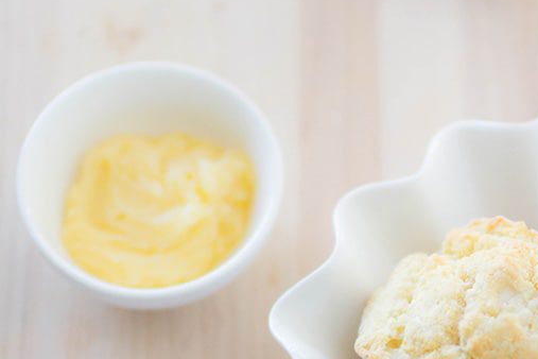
**Question:** Of the two, the yellow butter at 156,209 and the biscuit at 472,342, which one is farther back?
(1) the yellow butter (2) the biscuit
**Answer:** 1

**Question:** What width must the gripper clear to close on the small white ramekin?
(1) 8.4 centimeters (2) 5.5 centimeters
**Answer:** 1

**Question:** Does the yellow butter at 156,209 measure less than 8.5 centimeters from side to side?
(1) No (2) Yes
**Answer:** 2

**Question:** Depth estimate for the small white ramekin, please.
(1) 72.3 centimeters (2) 50.3 centimeters
**Answer:** 2

